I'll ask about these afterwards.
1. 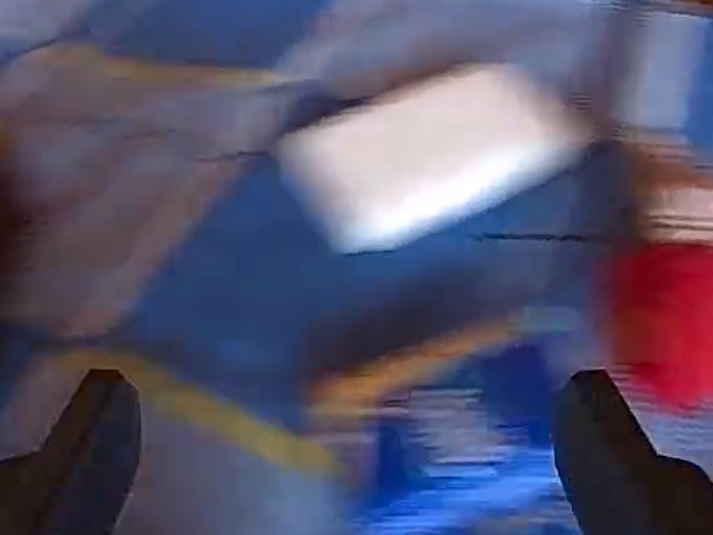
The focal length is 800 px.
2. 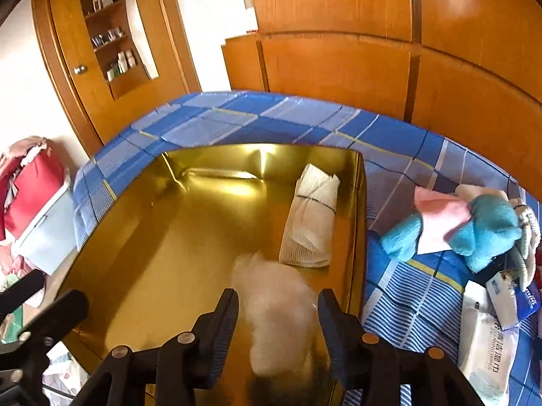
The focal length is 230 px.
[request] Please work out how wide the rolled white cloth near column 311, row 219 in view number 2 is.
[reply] Roughly 4.2 cm
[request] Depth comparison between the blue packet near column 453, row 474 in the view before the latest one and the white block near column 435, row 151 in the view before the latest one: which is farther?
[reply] The white block
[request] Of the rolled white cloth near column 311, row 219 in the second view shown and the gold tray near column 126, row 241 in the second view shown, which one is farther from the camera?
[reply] The gold tray
